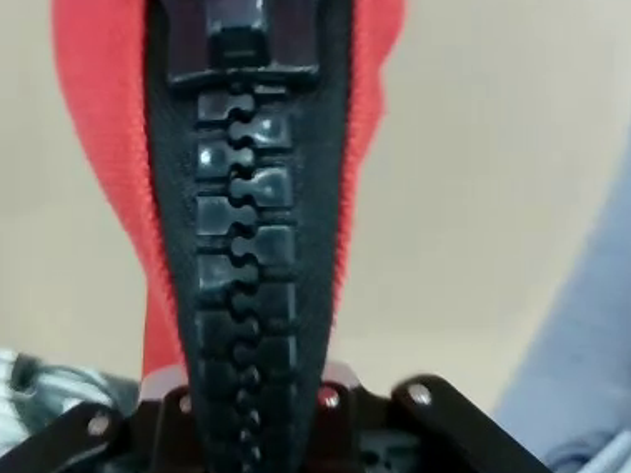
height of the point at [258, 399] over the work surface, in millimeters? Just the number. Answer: 258
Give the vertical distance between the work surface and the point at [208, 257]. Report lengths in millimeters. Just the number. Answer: 254
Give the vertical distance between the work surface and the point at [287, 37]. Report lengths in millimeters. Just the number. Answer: 243
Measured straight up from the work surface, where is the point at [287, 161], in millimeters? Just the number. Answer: 249
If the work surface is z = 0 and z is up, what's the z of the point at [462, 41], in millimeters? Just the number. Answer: 0
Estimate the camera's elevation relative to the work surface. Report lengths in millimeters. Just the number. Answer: 320
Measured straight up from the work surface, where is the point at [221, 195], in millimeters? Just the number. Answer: 252
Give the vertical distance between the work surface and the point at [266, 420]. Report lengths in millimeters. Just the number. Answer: 259
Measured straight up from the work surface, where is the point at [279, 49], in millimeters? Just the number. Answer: 245
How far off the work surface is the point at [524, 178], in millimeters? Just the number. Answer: 0
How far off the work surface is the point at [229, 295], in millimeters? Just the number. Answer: 255
